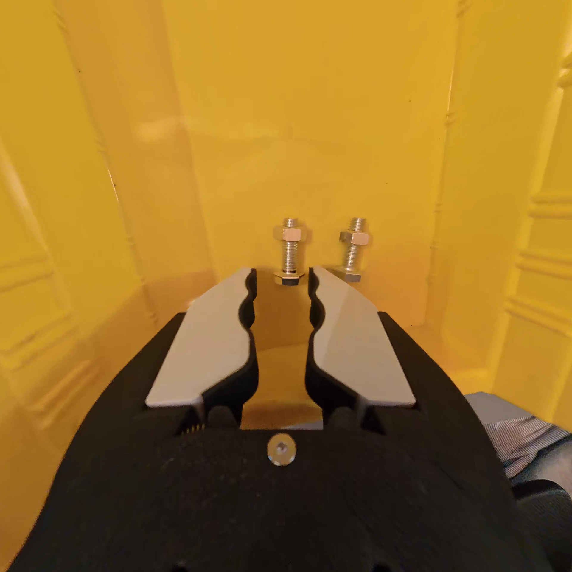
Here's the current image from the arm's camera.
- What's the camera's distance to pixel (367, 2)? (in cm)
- 11 centimetres
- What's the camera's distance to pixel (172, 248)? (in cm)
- 14 centimetres
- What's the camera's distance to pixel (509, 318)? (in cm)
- 12 centimetres
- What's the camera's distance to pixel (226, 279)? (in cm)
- 11 centimetres
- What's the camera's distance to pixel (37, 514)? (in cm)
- 8 centimetres
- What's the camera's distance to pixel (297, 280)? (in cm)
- 14 centimetres
